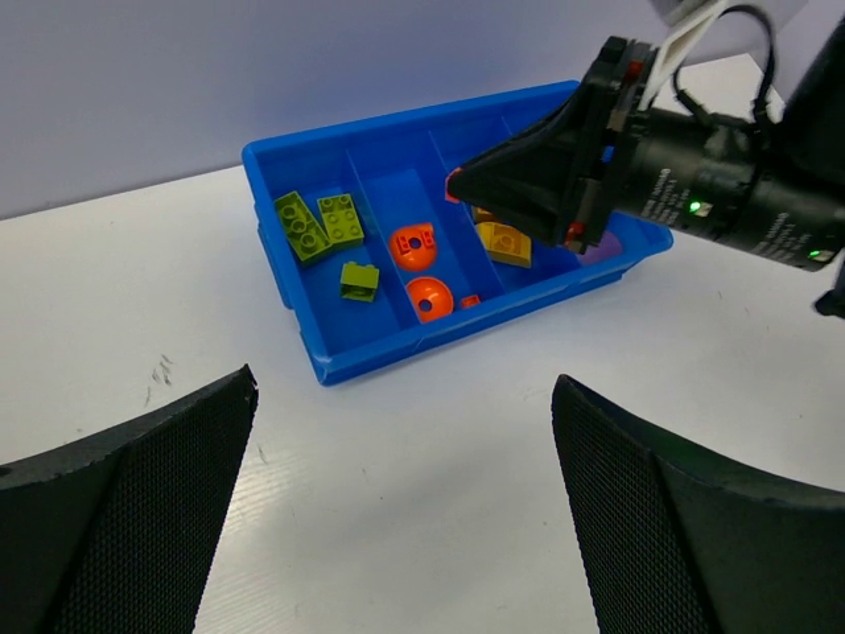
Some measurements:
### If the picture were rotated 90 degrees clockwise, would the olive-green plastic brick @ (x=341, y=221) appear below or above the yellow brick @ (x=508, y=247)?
above

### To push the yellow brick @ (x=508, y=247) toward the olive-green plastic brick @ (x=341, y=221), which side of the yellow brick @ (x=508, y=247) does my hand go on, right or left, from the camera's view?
right

